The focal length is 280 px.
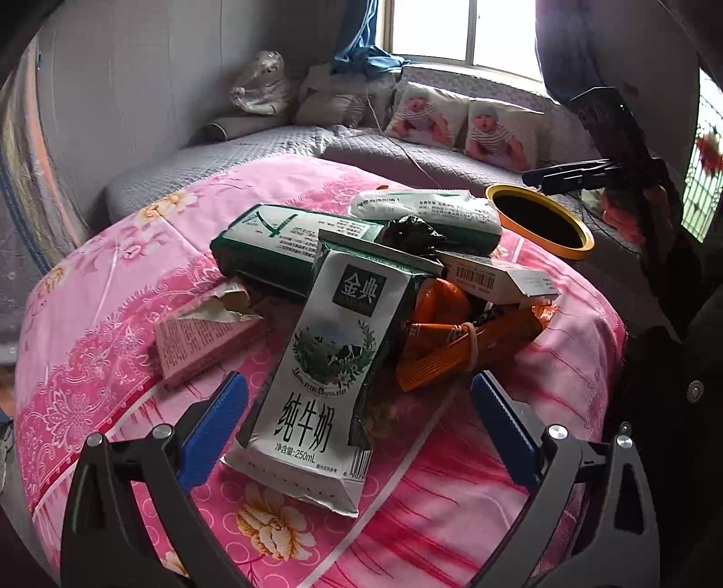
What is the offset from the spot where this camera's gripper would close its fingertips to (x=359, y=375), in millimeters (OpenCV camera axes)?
(-1, 9, 16)

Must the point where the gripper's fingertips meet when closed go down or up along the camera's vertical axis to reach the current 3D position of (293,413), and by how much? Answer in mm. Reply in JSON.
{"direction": "down", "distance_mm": 32}

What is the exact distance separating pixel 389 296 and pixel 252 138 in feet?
5.379

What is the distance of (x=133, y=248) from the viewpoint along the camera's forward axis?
0.305 m

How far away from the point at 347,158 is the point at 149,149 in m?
1.309

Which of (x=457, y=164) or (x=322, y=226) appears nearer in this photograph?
(x=322, y=226)

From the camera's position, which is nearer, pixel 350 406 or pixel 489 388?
pixel 489 388

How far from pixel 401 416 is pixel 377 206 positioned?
7.69 inches

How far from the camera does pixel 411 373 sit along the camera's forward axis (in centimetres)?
15.5

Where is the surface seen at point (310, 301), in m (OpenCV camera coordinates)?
(-0.030, 0.004, 0.161)

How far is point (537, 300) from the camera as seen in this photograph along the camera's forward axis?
17.1cm

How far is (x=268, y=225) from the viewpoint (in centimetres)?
24.2

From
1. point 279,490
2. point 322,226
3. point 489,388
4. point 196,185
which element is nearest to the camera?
point 489,388

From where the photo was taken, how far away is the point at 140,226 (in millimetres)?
348

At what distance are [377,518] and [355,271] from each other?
0.151 metres

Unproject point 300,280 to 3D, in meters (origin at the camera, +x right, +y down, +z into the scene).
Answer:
(-0.047, -0.011, 0.214)

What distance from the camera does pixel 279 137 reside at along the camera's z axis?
131.3 centimetres

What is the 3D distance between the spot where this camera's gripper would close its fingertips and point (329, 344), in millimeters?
33

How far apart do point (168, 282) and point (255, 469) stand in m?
0.231

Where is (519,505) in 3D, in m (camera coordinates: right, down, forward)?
(0.099, 0.132, 0.114)

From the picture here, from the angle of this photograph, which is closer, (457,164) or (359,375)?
(359,375)

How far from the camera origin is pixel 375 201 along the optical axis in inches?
10.78

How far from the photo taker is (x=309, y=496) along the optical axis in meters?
0.124

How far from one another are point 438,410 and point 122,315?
32.0 centimetres

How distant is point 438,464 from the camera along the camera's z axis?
0.472 feet

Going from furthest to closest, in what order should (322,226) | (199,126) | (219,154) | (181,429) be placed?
1. (199,126)
2. (219,154)
3. (322,226)
4. (181,429)

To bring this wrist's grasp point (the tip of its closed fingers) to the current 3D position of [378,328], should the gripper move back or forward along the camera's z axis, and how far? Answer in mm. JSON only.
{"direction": "forward", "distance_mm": 25}
